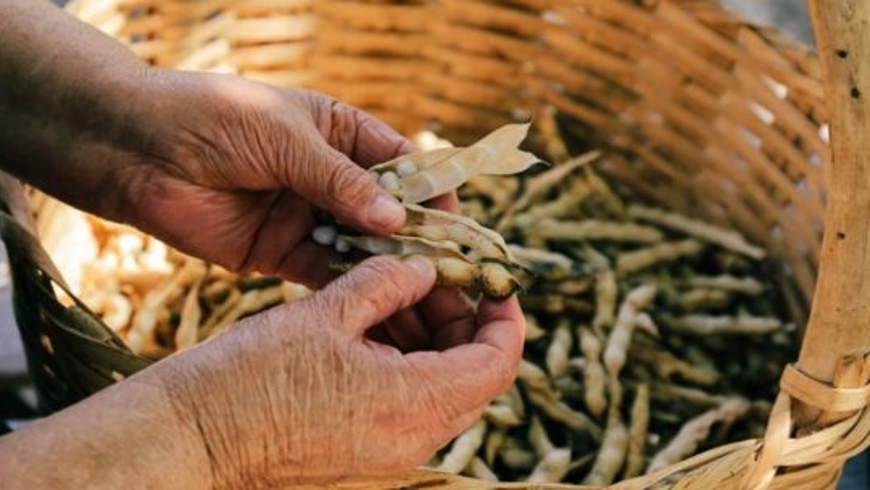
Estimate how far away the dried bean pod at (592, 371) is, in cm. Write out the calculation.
Edges: (589, 328), (596, 416)
Real size ≈ 4.0 cm
Size in pixels = sqrt((596 - 589)^2 + (416 - 328)^2) = 88 px
Focal length ≈ 2230 px
Distance from the camera = focal length * real size / size in pixels = 2230 * 4.0 / 88 = 101.4 cm
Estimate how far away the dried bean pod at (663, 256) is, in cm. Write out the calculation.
Edges: (614, 265), (702, 244)
Real size ≈ 4.6 cm
Size in pixels = sqrt((702 - 614)^2 + (265 - 244)^2) = 90 px
Distance from the camera = focal length * real size / size in pixels = 2230 * 4.6 / 90 = 114.0 cm
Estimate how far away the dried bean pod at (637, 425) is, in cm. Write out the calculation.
Edges: (644, 382), (633, 476)
Real size ≈ 4.3 cm
Size in pixels = sqrt((644 - 633)^2 + (476 - 382)^2) = 95 px
Distance from the camera = focal length * real size / size in pixels = 2230 * 4.3 / 95 = 100.9 cm
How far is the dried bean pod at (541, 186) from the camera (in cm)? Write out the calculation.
Edges: (495, 227), (595, 150)
Real size ≈ 6.5 cm
Size in pixels = sqrt((595 - 495)^2 + (227 - 150)^2) = 126 px
Distance from the camera = focal length * real size / size in pixels = 2230 * 6.5 / 126 = 115.0 cm
